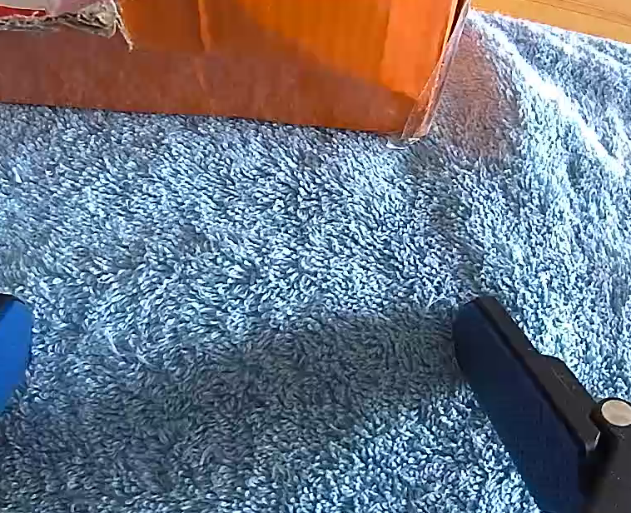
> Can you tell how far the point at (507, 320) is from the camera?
0.102 m
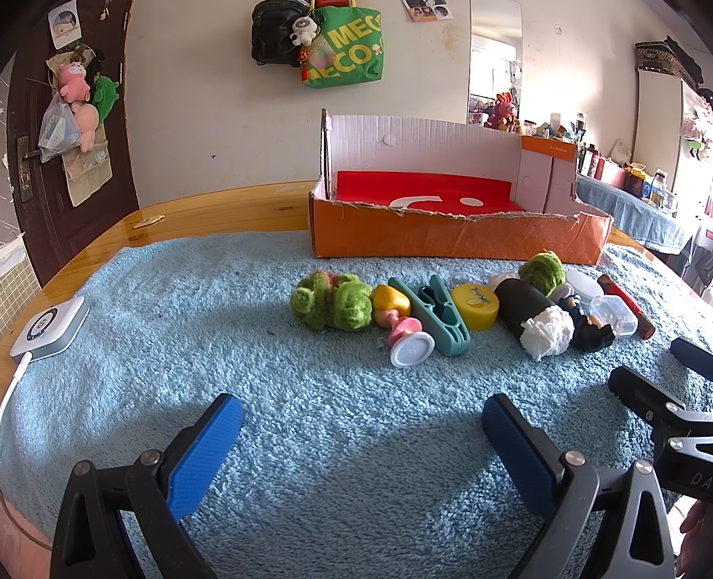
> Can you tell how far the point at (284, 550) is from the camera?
0.060 m
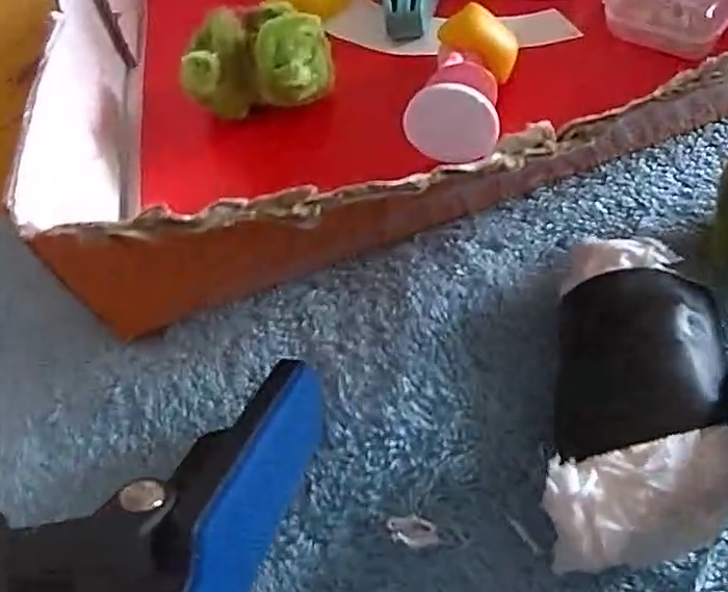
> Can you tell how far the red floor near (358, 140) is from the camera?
0.161 m
